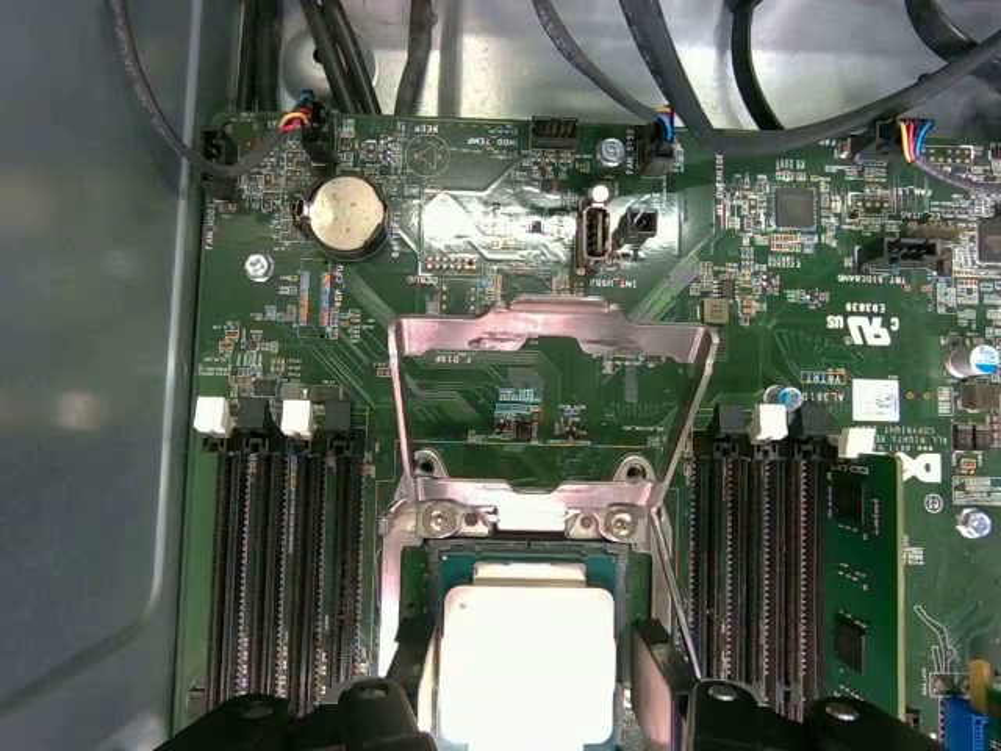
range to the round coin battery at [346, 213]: 162 millimetres
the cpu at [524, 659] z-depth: 149 millimetres
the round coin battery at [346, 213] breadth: 22 millimetres
